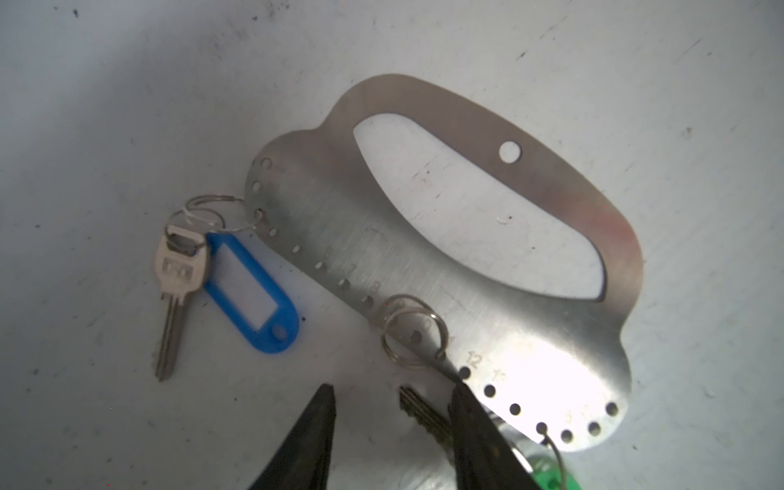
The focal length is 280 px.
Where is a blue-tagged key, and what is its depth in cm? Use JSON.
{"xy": [241, 286], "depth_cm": 10.3}
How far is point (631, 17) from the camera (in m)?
0.10
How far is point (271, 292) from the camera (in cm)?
10.1
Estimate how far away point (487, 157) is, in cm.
10.1
